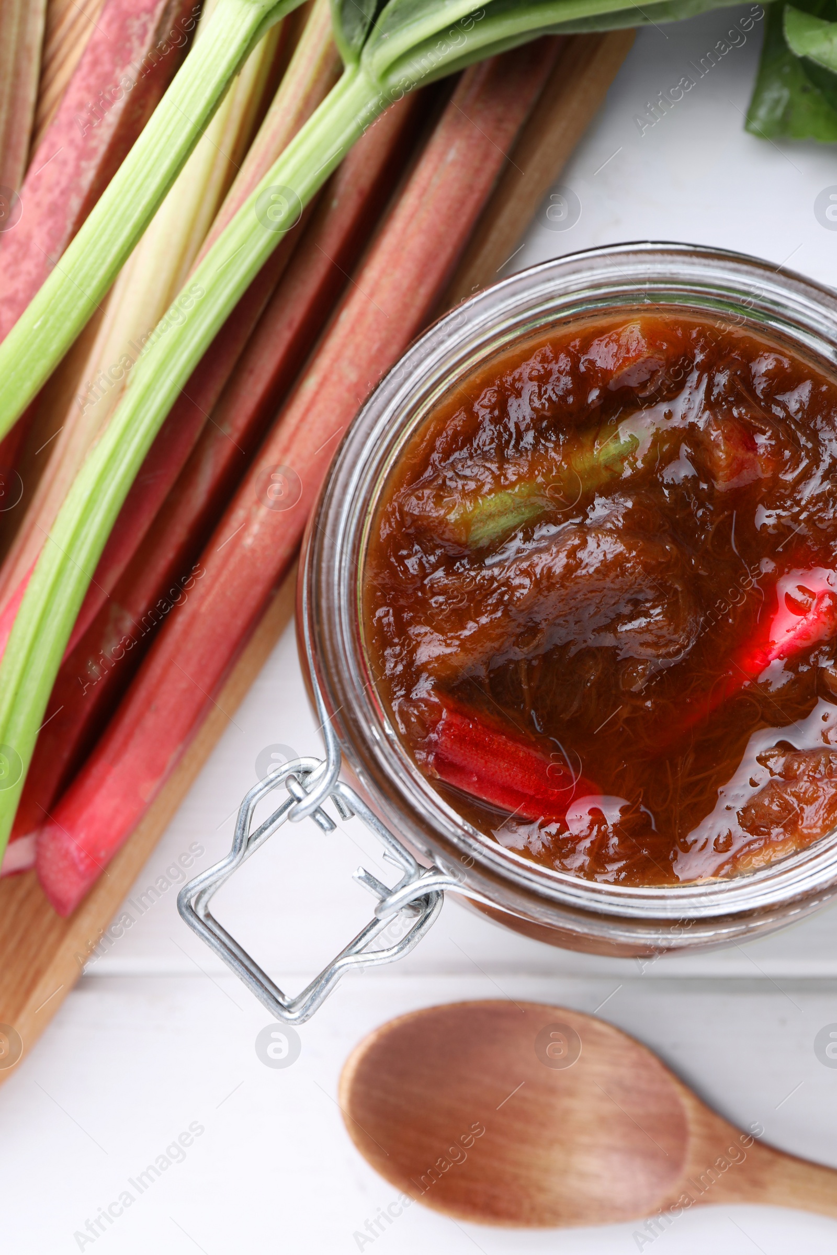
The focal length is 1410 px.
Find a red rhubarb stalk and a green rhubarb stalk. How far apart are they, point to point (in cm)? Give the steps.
Red rhubarb stalk: at (289, 475), depth: about 26.5 cm
Green rhubarb stalk: at (539, 494), depth: about 21.0 cm
Offset across the image: about 4.3 cm
Depth offset = 26.5 - 21.0 = 5.5 cm
Distance = sqrt(offset across the image^2 + depth offset^2) = sqrt(4.3^2 + 5.5^2) = 7.0 cm
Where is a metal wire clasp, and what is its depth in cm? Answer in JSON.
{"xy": [391, 901], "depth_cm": 21.2}
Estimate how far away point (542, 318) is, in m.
0.220
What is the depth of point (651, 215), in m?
0.282
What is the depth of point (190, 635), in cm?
26.9
